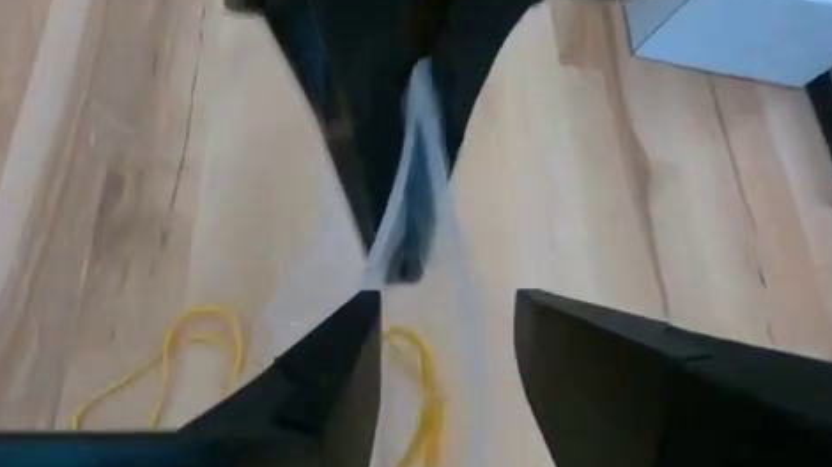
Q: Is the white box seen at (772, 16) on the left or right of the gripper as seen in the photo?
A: Right.
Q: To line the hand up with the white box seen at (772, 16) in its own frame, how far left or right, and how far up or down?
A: Right by 24.1 cm, then up by 4.6 cm.
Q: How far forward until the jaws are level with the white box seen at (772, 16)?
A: 30.4 cm.
